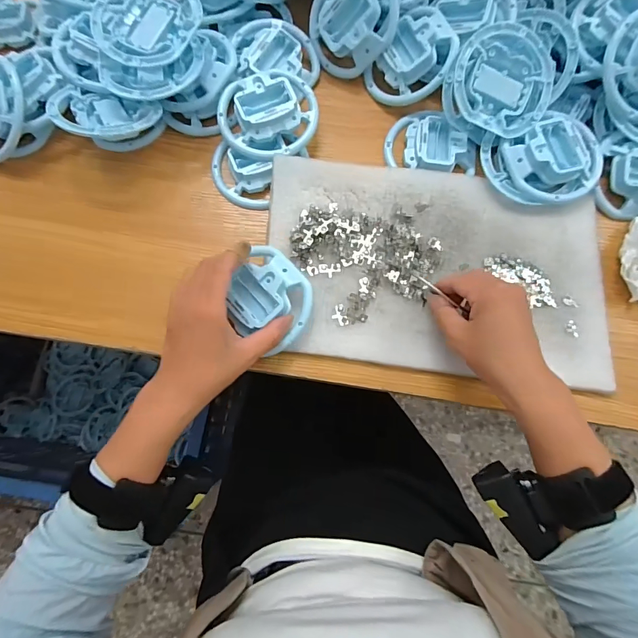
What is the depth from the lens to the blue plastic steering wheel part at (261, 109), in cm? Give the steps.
Opposite edges: (217, 115), (319, 115)
Actual size across the view ≈ 10.7 cm
Size in the image = 319 - 217 = 102 px
Focal length ≈ 390 px
Distance from the camera = focal length * actual size / size in the image = 390 * 10.7 / 102 = 40.9 cm
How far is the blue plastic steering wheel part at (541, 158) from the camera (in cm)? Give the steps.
Opposite edges: (479, 159), (603, 160)
Actual size across the view ≈ 13.0 cm
Size in the image = sqrt((603 - 479)^2 + (160 - 159)^2) = 124 px
Distance from the camera = focal length * actual size / size in the image = 390 * 13.0 / 124 = 40.9 cm
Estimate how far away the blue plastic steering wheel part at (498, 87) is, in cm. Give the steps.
Opposite edges: (503, 21), (503, 138)
Actual size across the view ≈ 12.0 cm
Size in the image = 138 - 21 = 117 px
Distance from the camera = focal length * actual size / size in the image = 390 * 12.0 / 117 = 40.0 cm
